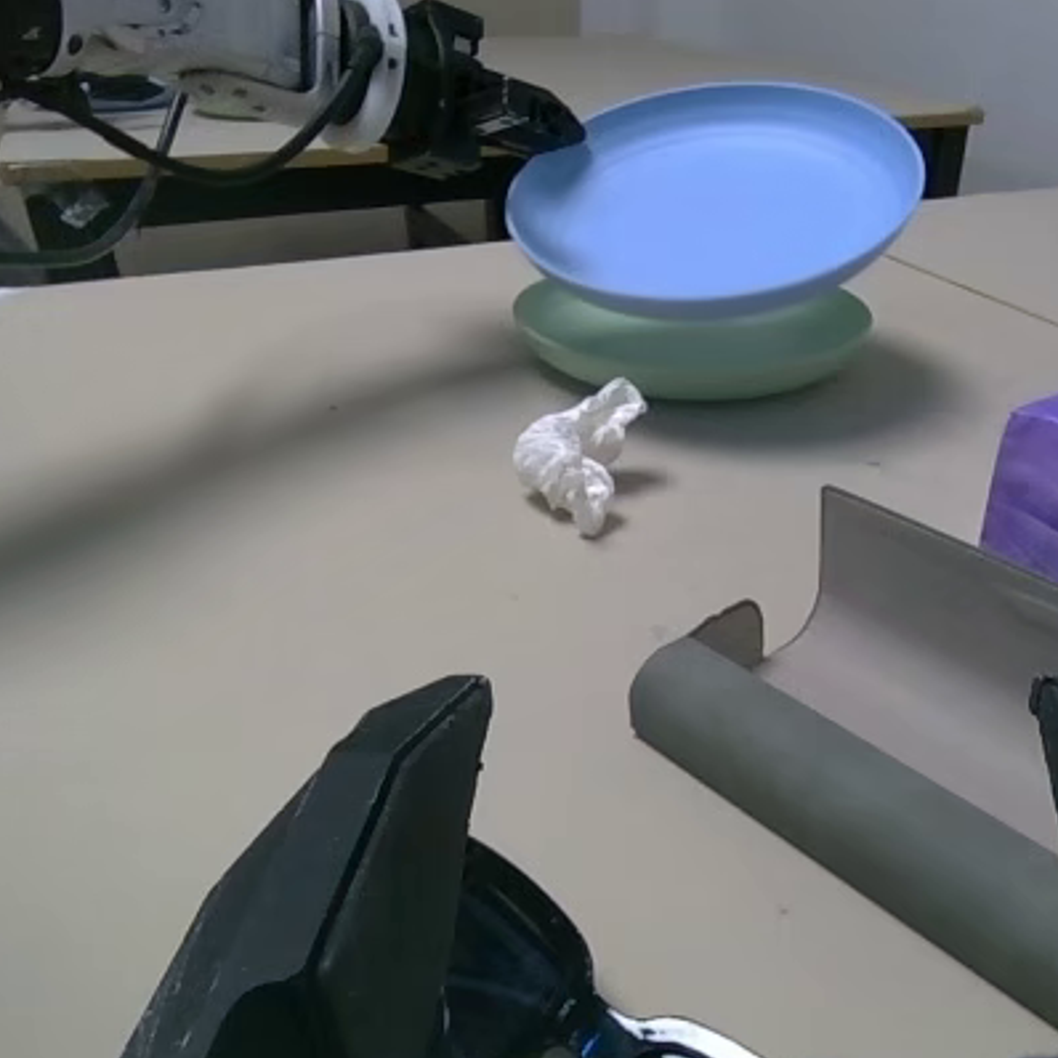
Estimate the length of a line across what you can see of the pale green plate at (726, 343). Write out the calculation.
Physical size ≈ 16.4 cm
Edges: (523, 337), (856, 348)
Size in the image = sqrt((856 - 523)^2 + (348 - 337)^2) = 333 px
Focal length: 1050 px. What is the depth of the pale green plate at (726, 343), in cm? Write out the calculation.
Distance from the camera = focal length * physical size / size in the image = 1050 * 16.4 / 333 = 51.7 cm
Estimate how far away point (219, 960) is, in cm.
7.8
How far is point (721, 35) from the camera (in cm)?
214.2
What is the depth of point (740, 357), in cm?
50.1
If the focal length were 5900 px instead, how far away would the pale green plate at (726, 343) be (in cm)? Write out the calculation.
Distance from the camera = focal length * physical size / size in the image = 5900 * 16.4 / 333 = 290.6 cm
